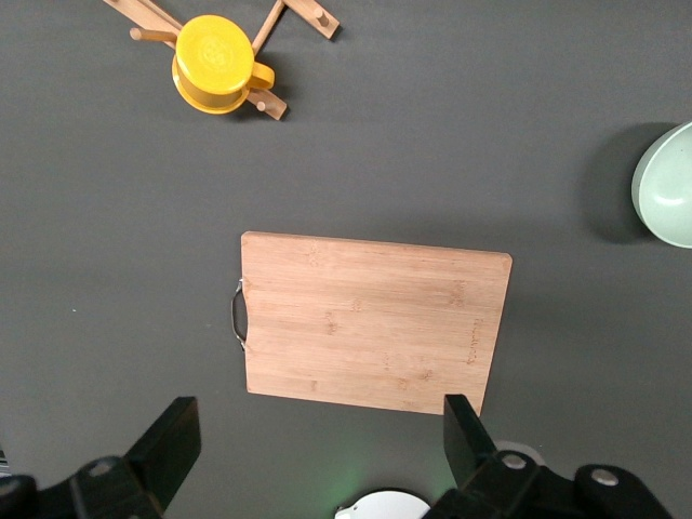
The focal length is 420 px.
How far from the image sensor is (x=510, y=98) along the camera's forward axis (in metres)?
0.449

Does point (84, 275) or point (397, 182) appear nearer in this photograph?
point (397, 182)

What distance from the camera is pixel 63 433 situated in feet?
2.223

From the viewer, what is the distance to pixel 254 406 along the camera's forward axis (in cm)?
62.1

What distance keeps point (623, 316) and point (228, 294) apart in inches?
19.96

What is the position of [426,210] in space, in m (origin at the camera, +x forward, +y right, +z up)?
(0.499, 0.092, 0.064)

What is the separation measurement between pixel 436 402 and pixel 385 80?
16.42 inches

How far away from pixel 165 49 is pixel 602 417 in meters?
0.724

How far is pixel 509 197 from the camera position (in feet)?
1.589

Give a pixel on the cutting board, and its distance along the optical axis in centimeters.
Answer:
(373,320), 54.0 centimeters

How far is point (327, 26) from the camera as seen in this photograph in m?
0.428

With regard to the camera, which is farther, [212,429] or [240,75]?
[212,429]

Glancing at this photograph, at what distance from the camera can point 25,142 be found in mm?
517

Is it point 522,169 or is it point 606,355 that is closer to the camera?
point 522,169

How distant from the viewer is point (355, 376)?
0.574 metres

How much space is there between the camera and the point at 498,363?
55.8cm

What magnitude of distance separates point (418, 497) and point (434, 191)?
47.6 cm

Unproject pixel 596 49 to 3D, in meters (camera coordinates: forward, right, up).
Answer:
(0.426, 0.253, 0.221)
